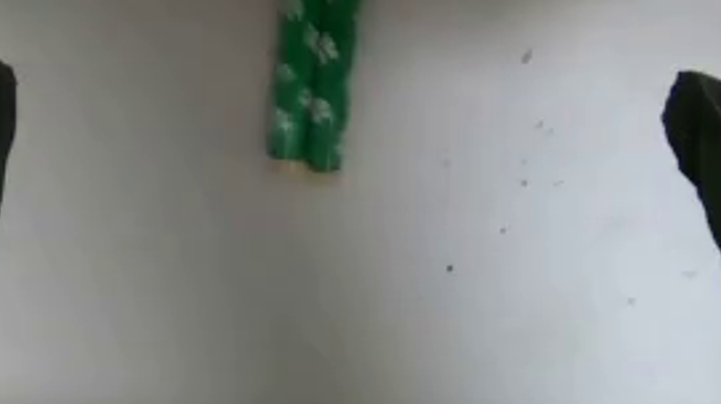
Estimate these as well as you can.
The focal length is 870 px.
Check the photo: how much farther is pixel x=152, y=397 than the chopsticks seen at x=328, y=11 (cm)?

4.6 centimetres, approximately.

How far is pixel x=626, y=190 to the chopsticks seen at x=328, y=11 (cm)?

Close to 7.9 centimetres.

Please estimate how far pixel x=464, y=104 lies from pixel x=325, y=229. Use cm.

They're about 4.2 centimetres apart.

